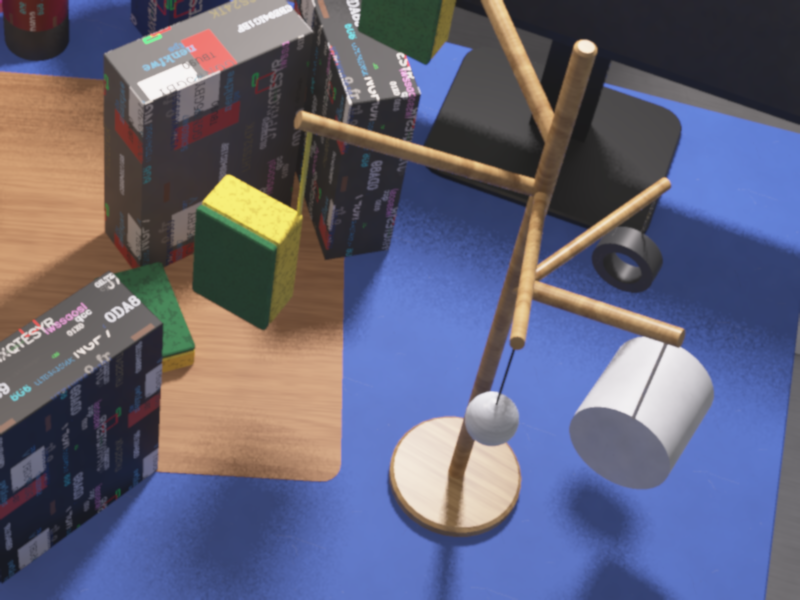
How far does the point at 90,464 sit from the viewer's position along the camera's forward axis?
4.467ft

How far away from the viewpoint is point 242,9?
1.452 meters

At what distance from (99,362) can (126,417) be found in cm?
9.6

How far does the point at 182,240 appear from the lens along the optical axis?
1.561 meters

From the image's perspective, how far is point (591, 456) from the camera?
1.359m

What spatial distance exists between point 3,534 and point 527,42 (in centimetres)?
191.1

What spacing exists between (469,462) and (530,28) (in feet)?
1.291

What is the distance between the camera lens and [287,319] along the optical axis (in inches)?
61.50

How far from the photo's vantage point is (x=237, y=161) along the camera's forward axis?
1.522m

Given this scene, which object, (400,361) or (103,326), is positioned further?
(400,361)

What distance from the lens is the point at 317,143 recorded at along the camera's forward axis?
5.110 ft

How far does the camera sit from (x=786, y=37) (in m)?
1.517

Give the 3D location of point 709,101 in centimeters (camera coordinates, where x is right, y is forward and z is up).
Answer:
(51.6, 304.9, 33.1)

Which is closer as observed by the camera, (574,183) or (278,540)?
(278,540)

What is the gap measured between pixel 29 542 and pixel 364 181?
0.404 meters

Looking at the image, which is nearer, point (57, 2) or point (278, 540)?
point (278, 540)

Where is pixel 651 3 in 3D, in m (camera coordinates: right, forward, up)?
(0.211, 1.538, 0.249)

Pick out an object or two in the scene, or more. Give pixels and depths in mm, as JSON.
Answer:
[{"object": "box", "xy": [200, 121], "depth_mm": 1445}, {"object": "monitor", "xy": [617, 123], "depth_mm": 1728}]
